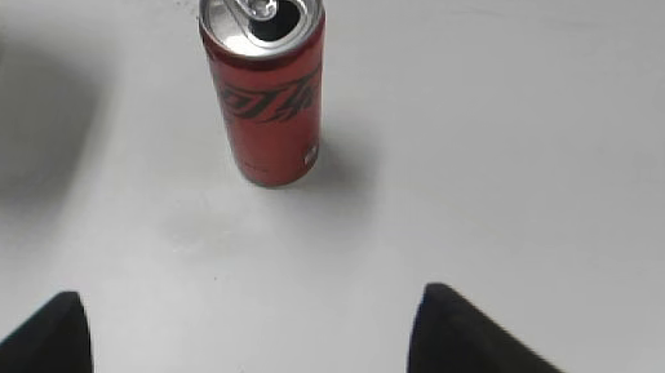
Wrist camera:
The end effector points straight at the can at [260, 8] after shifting 0.007 m right and 0.039 m up.
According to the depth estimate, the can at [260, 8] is 0.267 m from the camera.
